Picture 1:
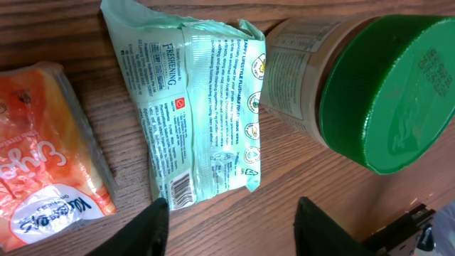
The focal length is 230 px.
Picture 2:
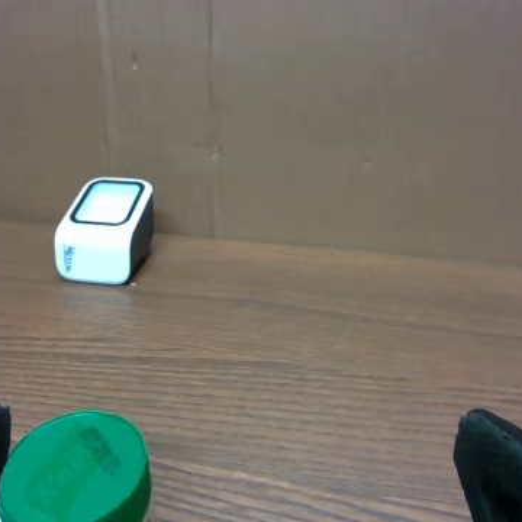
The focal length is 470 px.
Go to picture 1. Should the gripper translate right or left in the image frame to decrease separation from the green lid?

Right

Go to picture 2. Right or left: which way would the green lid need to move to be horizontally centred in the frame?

Right

